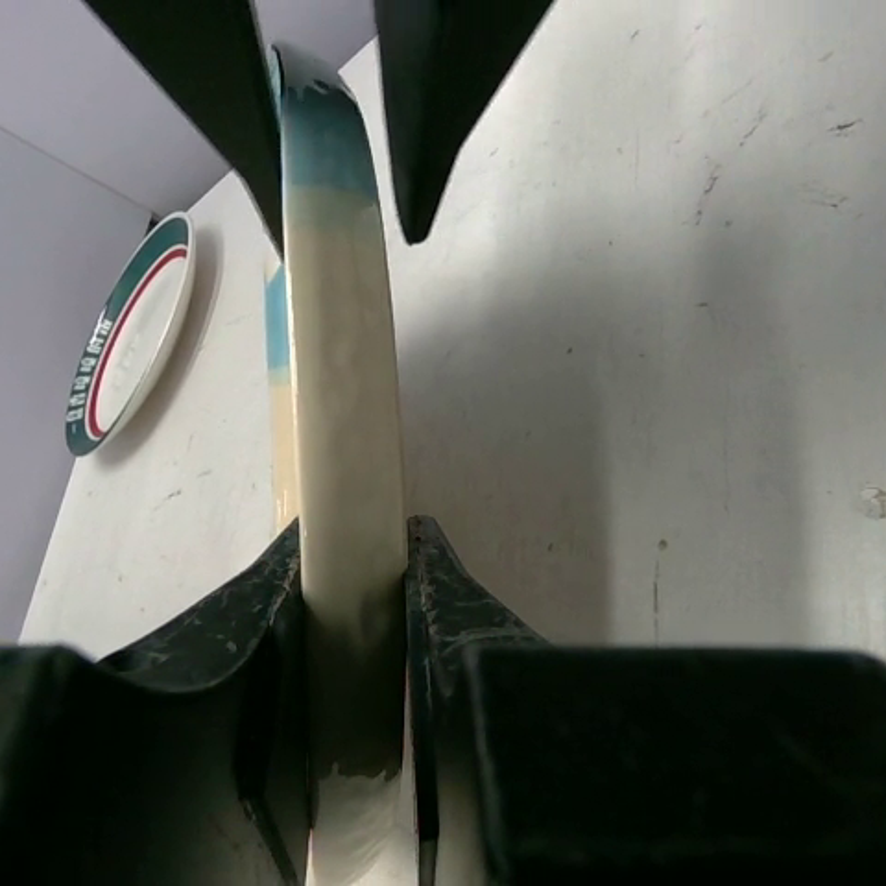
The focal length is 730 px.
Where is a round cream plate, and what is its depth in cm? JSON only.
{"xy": [133, 340], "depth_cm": 58.2}
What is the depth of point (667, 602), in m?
0.176
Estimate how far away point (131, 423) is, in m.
0.536
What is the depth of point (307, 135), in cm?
11.3
